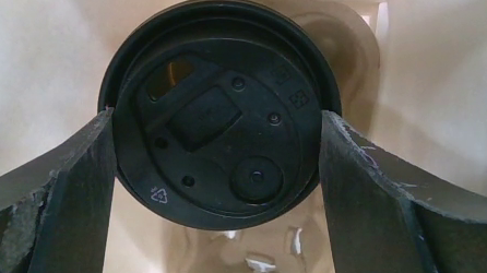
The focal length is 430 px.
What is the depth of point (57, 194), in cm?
8.5
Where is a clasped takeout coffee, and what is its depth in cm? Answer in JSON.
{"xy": [220, 81], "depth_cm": 14.4}
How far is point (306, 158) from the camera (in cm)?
14.6
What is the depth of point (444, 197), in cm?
7.8
